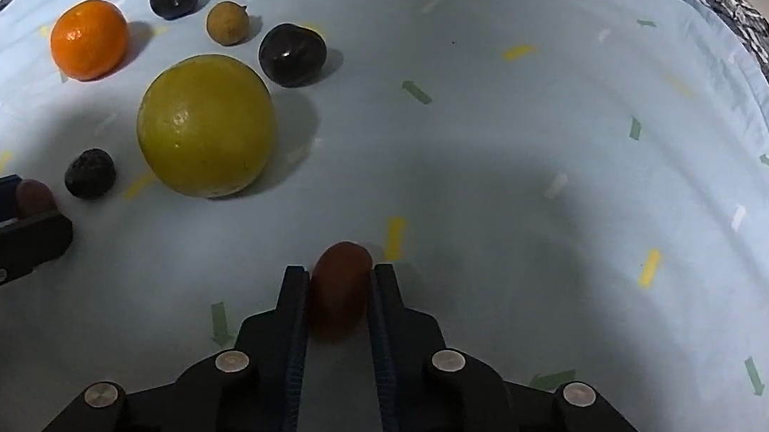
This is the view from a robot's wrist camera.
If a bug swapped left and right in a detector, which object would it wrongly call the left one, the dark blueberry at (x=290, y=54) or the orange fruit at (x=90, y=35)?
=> the dark blueberry
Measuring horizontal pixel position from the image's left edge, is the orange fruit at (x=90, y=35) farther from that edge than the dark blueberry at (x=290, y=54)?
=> no
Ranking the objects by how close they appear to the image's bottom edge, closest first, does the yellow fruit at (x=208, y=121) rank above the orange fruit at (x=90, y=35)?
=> yes
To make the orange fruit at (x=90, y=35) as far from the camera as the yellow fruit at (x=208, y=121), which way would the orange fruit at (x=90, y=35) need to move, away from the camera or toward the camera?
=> toward the camera
